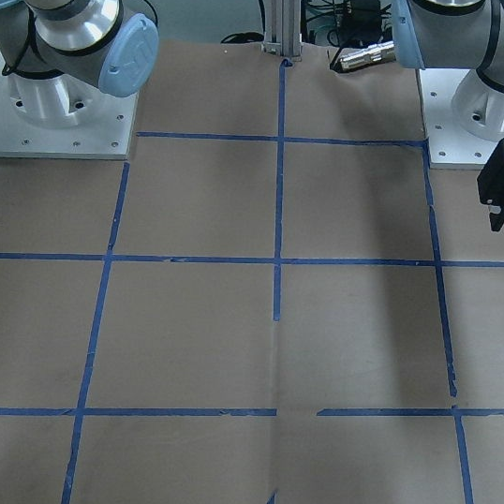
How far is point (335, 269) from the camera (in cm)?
96.7
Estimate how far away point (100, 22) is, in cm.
83.5
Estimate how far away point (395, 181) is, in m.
1.051
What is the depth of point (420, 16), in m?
0.921
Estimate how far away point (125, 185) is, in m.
1.027
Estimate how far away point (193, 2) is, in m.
2.308
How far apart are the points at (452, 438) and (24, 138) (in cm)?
81.0
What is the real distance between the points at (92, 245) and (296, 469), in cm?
45.9
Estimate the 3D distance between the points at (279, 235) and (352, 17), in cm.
155.3
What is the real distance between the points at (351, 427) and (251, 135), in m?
0.533
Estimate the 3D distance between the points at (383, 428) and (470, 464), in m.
0.118
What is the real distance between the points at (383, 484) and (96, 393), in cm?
39.0
